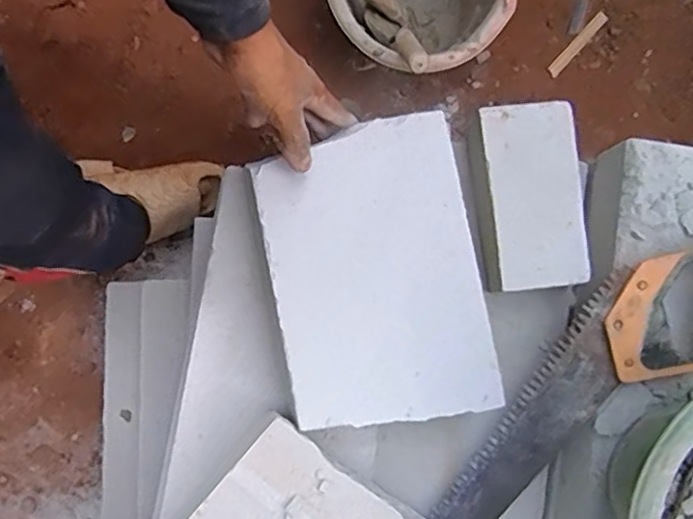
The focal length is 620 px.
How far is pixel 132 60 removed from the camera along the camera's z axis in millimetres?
1101

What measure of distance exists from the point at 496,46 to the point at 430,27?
0.401ft

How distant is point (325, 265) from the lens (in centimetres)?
57.6

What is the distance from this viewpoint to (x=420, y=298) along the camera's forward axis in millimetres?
587

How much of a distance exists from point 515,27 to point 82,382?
0.998 m

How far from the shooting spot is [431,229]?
1.954 ft

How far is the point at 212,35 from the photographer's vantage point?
1.506 feet

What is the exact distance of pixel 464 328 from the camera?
59.2 centimetres

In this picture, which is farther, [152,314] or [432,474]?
[152,314]

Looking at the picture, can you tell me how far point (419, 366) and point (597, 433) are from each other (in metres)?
0.190

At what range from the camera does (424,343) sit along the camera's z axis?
0.586 m

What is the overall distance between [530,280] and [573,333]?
0.217 feet

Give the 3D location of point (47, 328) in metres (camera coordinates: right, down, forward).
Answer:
(-0.534, 0.123, 1.117)

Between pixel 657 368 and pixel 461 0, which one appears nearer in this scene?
pixel 657 368

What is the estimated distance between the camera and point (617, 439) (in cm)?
60.6

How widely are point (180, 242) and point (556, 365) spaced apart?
2.410 ft

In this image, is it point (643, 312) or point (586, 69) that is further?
point (586, 69)

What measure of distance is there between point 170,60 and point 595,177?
0.745 meters

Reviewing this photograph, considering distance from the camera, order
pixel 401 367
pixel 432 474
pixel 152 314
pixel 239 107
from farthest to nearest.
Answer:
pixel 239 107 > pixel 152 314 > pixel 432 474 > pixel 401 367

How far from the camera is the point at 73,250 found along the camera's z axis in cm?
62.8

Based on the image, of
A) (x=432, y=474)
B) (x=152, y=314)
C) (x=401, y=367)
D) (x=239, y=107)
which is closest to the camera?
(x=401, y=367)

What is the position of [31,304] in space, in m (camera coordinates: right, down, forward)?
(-0.562, 0.080, 1.114)

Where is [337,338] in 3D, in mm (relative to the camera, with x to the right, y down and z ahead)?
(-8, 72, 571)
